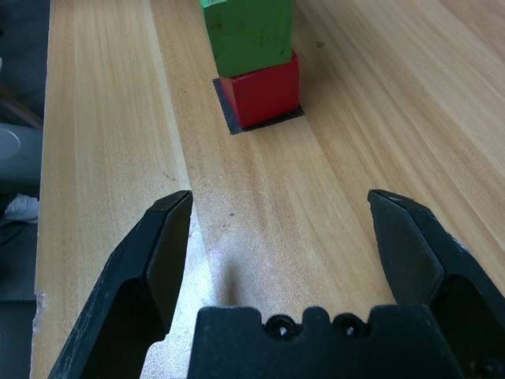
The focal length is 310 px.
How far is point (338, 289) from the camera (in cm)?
14.4
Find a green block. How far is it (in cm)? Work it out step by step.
Pixel: (248, 31)
Edge pixels: (209, 38), (290, 38)
Apparent size = 290 - 209 = 81 px
Actual size ≈ 4.0 cm
Depth = focal length × actual size / apparent size = 310 × 4.0 / 81 = 15.3 cm
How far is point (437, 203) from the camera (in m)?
0.160
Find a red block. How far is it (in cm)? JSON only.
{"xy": [262, 95], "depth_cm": 17.8}
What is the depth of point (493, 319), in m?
0.067
